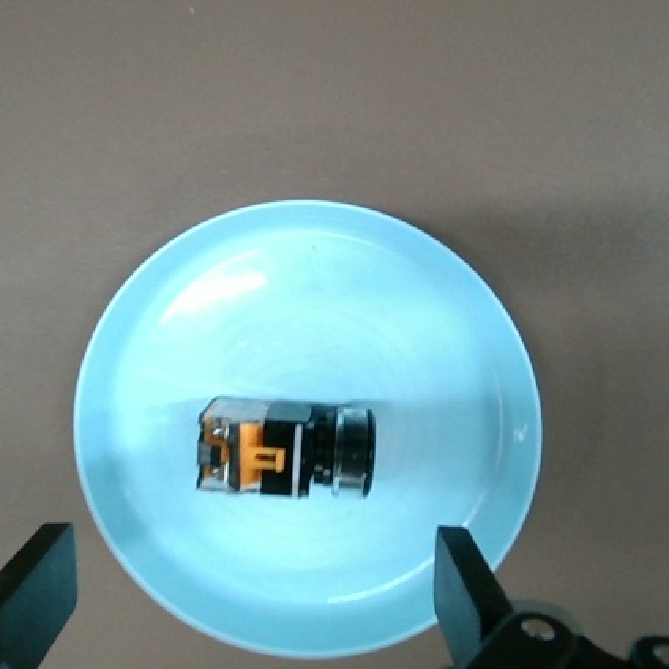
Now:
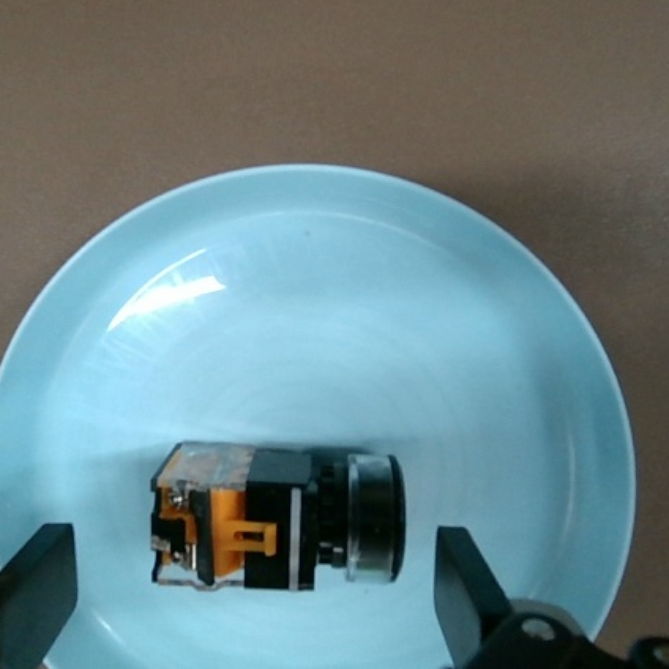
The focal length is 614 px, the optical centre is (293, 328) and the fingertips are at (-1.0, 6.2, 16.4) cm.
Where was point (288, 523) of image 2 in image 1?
[292, 448]
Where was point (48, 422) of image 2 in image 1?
[122, 379]
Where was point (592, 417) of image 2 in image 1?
[515, 391]
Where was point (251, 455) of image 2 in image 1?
[268, 406]
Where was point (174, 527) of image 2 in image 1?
[213, 451]
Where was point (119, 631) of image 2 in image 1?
[166, 537]
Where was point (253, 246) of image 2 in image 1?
[274, 256]
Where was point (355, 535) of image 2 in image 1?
[339, 462]
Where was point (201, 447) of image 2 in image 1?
[232, 400]
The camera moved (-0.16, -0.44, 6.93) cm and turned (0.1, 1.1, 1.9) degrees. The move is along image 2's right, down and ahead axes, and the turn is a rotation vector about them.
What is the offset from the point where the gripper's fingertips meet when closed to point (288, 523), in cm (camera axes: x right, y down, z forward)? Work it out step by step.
Same point in image 1: (292, 448)
Lens distortion: small
Corrected for the turn = (292, 448) rotated by (-0.1, -1.1, -1.9) degrees = (284, 449)
Shift in y = 449 − 523 = -74 px
Pixels from centre = 449 − 328 = 121 px
Depth = (focal length × move down − pixels from centre × move ahead) / shift = (614 × (-0.44) − 121 × 6.93) / (-74) = (-270.16 − 838.53) / (-74) = -1108.69 / (-74) = 15.0 cm
Right of the camera = (x − centre x) × depth / focal length = (288 − 293) × 15.0 / 614 = -0.1 cm
Down from the camera = (y − centre y) × depth / focal length = (523 − 328) × 15.0 / 614 = 4.8 cm
From the fingertips = (right, down, depth) − fingertips = (-0.1, 4.8, 15.0) − (-1.0, 6.2, 16.4) = (0.9, -1.4, -1.4) cm
Between the fingers? maybe
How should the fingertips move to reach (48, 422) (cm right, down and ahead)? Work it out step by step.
Same point in image 1: (122, 379)
Lens distortion: small
Corrected for the turn = (122, 379) rotated by (-0.1, -1.1, -1.9) degrees = (111, 386)
Shift in x = 111 − 48 = 63 px
Pixels from centre = 111 − 293 = -182 px
Depth = (focal length × move right − pixels from centre × move ahead) / shift = (614 × (-0.16) − (-182) × 6.93) / 63 = (-98.24 − (-1261.26)) / 63 = 1163.02 / 63 = 18.5 cm
Right of the camera = (x − centre x) × depth / focal length = (48 − 293) × 18.5 / 614 = -7.4 cm
Down from the camera = (y − centre y) × depth / focal length = (422 − 328) × 18.5 / 614 = 2.8 cm
From the fingertips = (right, down, depth) − fingertips = (-7.4, 2.8, 18.5) − (-1.0, 6.2, 16.4) = (-6.4, -3.4, 2.1) cm
Between the fingers? no
